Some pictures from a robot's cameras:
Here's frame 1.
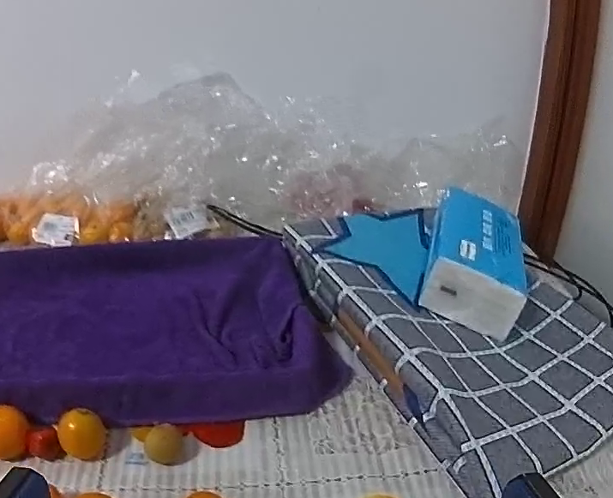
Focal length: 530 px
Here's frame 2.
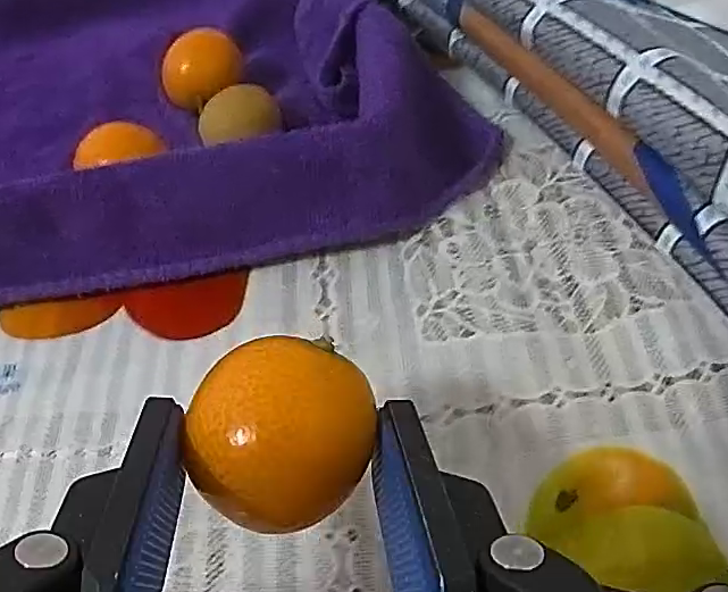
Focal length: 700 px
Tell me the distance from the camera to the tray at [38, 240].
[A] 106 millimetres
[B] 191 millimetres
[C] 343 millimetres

B

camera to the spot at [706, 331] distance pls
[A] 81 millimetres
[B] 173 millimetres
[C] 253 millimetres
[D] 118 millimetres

B

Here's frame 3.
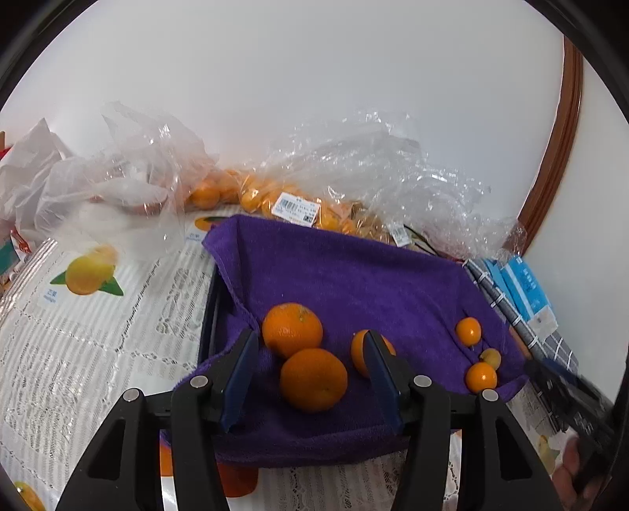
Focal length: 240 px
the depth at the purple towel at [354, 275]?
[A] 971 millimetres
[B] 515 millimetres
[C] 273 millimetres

C

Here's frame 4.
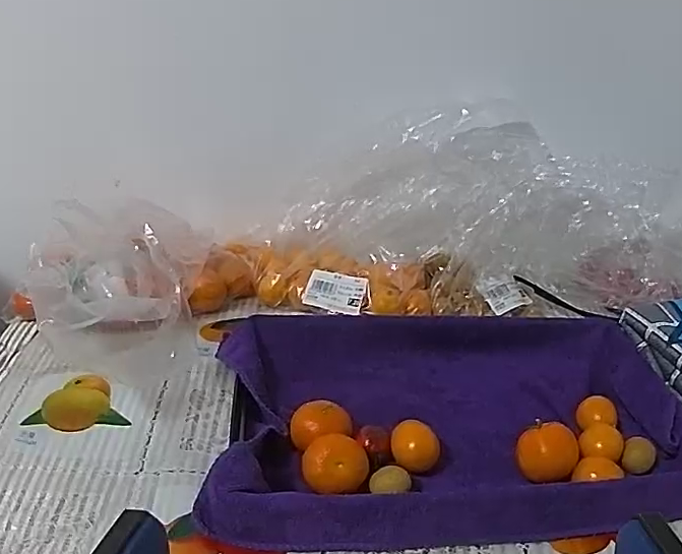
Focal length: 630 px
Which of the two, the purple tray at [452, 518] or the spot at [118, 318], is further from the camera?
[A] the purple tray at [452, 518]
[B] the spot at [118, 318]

B

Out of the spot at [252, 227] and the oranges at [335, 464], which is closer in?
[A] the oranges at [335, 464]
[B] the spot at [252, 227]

A

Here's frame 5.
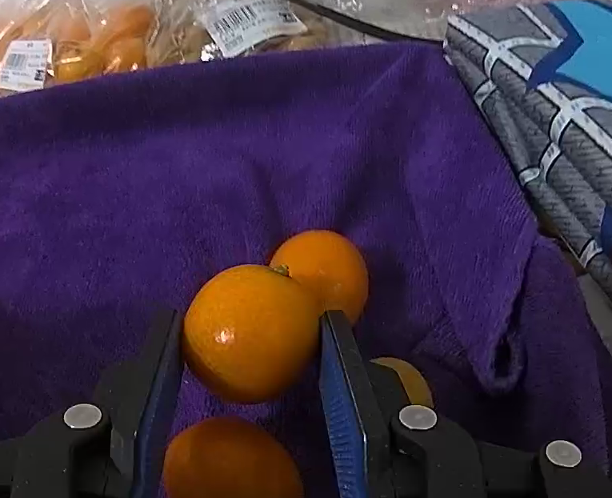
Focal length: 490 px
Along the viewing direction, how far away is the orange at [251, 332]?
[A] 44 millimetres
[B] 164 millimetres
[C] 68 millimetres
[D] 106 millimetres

D

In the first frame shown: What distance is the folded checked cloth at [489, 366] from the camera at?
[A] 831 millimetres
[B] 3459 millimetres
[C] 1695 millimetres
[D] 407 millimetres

D

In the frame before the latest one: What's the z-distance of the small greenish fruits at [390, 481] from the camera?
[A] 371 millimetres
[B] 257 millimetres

A

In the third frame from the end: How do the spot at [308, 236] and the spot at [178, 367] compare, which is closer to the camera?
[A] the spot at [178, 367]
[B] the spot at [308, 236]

A

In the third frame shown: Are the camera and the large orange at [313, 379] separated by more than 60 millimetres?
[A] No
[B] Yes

B

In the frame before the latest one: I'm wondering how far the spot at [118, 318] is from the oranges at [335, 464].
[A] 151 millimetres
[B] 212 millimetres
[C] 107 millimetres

B

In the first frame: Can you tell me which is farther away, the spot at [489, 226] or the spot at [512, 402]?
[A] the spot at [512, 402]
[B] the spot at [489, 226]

B

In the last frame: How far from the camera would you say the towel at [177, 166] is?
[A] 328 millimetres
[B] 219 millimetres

B

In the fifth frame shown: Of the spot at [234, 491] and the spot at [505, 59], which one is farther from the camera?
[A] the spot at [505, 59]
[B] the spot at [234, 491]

A

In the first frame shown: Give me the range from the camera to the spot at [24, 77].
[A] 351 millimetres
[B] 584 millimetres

B

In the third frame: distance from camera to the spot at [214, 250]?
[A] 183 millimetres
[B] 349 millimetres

A

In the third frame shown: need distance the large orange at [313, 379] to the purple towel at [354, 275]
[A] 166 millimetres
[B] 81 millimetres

A

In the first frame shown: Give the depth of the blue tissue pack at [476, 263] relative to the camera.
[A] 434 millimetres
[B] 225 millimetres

A

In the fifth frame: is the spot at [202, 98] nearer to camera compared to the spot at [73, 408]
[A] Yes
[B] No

B

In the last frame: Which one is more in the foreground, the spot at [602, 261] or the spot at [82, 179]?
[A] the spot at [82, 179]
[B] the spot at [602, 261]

B

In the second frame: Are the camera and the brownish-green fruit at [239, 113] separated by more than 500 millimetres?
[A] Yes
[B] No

B

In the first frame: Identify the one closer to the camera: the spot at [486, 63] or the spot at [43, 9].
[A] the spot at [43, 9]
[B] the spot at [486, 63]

A

